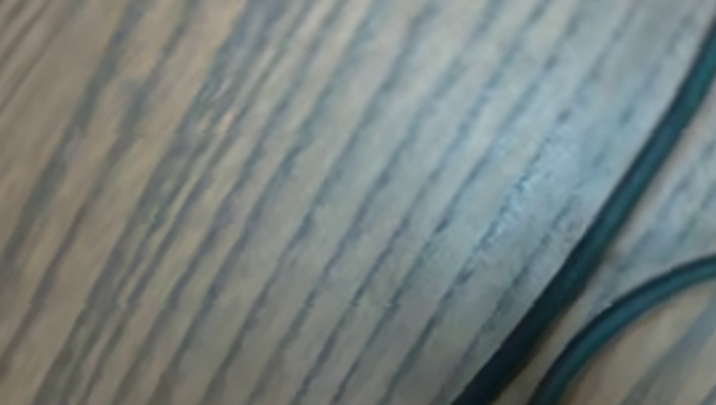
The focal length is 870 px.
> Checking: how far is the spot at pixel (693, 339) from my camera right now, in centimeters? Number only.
14.2
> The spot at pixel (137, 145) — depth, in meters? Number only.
0.173
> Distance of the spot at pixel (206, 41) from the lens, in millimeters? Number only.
172
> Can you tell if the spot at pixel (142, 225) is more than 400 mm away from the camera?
no
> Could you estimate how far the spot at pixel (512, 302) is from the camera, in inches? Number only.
5.9
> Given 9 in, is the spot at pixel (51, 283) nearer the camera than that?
yes
